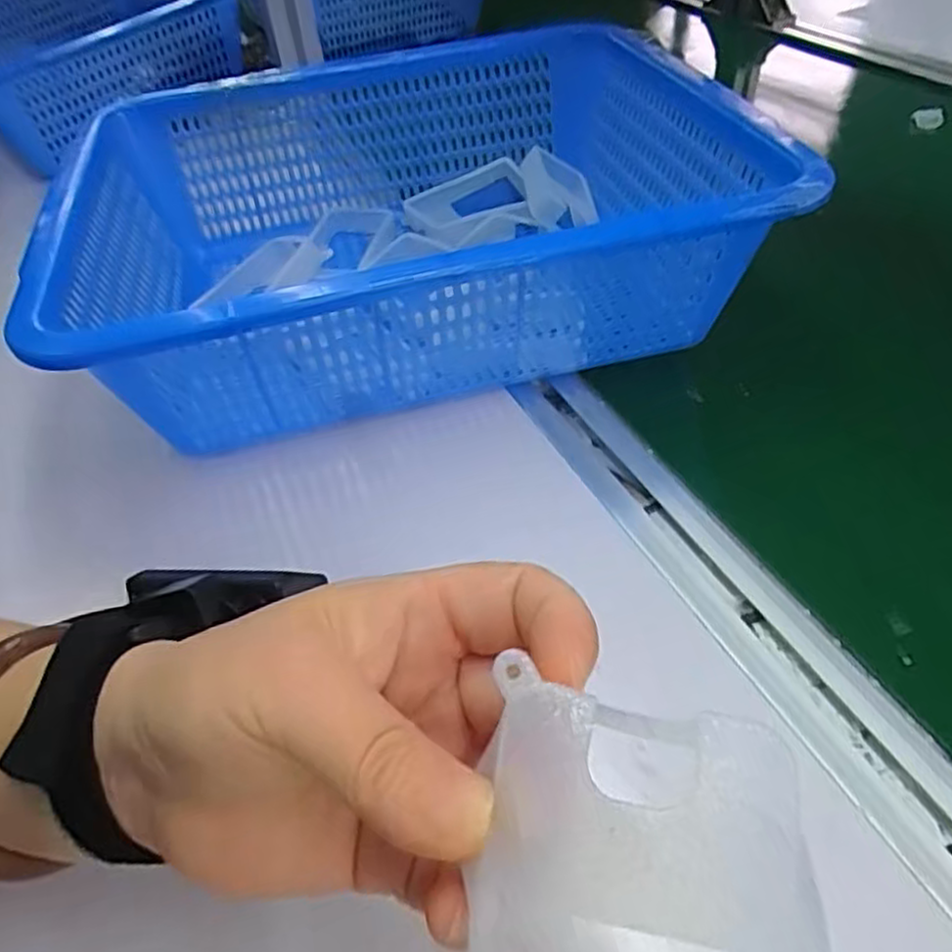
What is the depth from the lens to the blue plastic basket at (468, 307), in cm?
44.7
